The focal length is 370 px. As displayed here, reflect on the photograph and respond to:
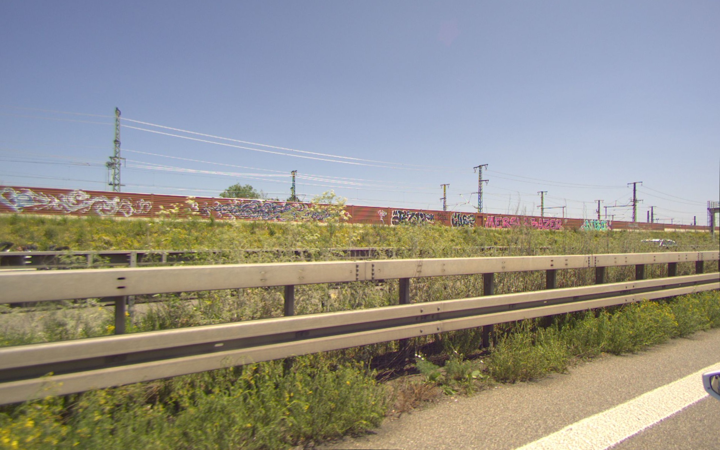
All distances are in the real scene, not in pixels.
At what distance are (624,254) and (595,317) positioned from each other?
6.42 feet

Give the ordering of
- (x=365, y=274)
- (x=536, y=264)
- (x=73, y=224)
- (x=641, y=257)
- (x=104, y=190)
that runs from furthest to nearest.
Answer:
(x=104, y=190), (x=73, y=224), (x=641, y=257), (x=536, y=264), (x=365, y=274)

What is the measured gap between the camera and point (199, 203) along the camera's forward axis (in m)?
34.2

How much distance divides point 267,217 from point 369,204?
40.3ft

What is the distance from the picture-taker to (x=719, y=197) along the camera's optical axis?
2403 inches

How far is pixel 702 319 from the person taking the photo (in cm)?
566

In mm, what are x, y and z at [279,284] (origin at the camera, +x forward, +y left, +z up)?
(3313, 745, -489)

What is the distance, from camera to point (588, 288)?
5.19 meters

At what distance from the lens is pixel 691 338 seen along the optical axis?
521 cm

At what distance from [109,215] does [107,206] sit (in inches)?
67.1

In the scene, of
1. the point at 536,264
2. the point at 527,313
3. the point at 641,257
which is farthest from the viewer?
the point at 641,257

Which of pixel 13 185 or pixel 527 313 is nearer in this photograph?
pixel 527 313

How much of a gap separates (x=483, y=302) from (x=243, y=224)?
32.5 meters

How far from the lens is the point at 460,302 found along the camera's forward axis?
13.0ft

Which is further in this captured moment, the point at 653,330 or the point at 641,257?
the point at 641,257

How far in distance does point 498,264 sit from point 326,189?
8.07 ft

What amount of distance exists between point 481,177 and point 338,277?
65.9m

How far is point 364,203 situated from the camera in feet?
142

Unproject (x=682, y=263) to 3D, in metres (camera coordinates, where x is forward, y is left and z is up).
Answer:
(8.88, -7.69, -0.83)

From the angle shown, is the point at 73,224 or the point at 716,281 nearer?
the point at 716,281

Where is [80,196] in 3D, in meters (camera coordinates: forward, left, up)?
(29.74, 22.78, 2.44)

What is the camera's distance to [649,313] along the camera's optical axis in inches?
206

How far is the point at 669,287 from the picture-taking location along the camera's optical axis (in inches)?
256
